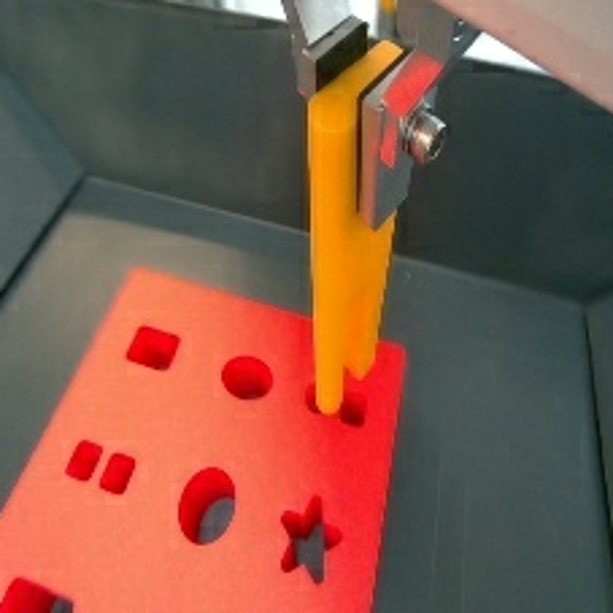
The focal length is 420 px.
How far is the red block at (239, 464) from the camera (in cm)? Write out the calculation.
True span ≈ 22.9 cm
Edge pixels: (45, 437), (387, 485)
Span in pixels = sqrt((387 - 45)^2 + (485 - 437)^2) = 345 px
Depth = focal length * true span / span in pixels = 420 * 22.9 / 345 = 27.9 cm
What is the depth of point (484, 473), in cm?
32.4
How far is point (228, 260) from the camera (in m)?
0.42
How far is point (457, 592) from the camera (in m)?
0.29
